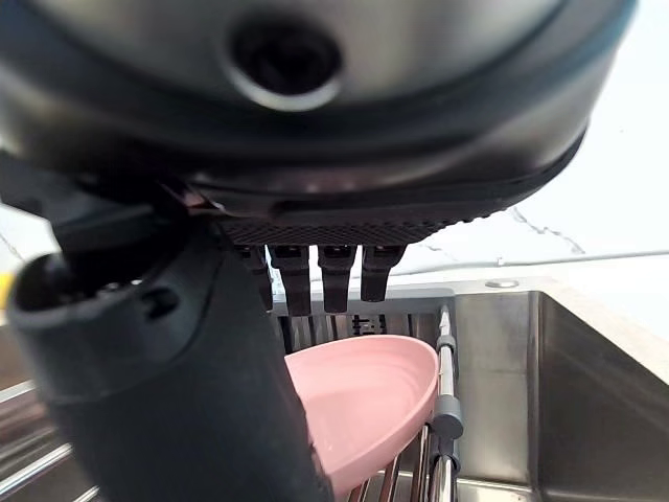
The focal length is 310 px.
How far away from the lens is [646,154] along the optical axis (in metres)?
0.35

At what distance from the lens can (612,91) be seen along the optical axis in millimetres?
354

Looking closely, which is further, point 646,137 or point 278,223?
point 646,137

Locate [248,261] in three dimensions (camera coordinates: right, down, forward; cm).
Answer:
(-3.2, 0.0, 11.8)

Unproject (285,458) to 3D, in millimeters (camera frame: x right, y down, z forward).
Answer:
(-11, 45, 72)

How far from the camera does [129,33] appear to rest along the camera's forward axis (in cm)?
3.8

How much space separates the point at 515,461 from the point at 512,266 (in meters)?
0.23

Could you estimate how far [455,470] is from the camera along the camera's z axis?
13.5 centimetres

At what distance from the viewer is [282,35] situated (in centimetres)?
4.0

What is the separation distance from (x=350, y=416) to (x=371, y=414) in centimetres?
1.7

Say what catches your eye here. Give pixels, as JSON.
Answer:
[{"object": "plate", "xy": [365, 402]}]

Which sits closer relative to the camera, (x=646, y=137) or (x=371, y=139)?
(x=371, y=139)

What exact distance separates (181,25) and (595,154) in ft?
1.57

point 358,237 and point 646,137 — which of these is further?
point 646,137

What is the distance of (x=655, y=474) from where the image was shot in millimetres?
138

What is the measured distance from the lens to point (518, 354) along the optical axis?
29.7 cm

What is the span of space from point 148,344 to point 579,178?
481 mm

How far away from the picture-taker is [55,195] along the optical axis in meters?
0.05
